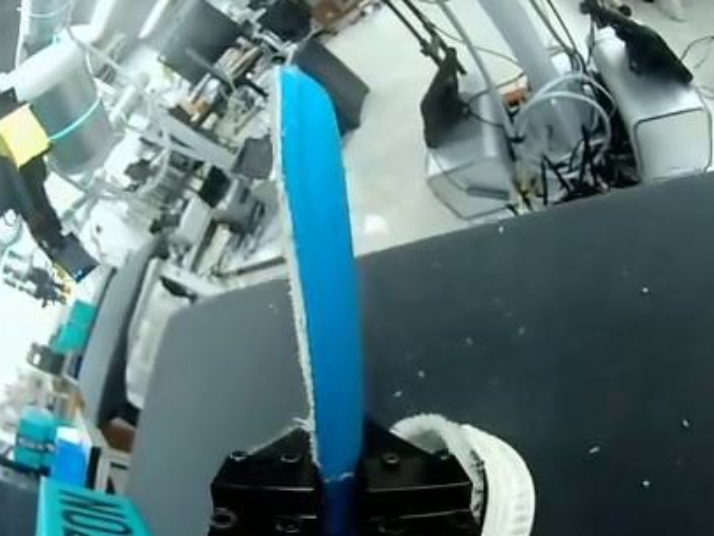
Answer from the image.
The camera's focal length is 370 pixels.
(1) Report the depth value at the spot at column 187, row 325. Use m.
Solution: It's 0.523 meters away.
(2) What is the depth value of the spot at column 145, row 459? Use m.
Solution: Depth: 0.445 meters.
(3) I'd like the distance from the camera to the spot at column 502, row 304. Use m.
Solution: 0.197 meters or so.
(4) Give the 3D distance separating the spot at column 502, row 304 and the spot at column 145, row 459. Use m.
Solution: The distance is about 0.546 meters.
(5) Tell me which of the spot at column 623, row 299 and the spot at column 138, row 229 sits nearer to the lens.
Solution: The nearer one is the spot at column 623, row 299.
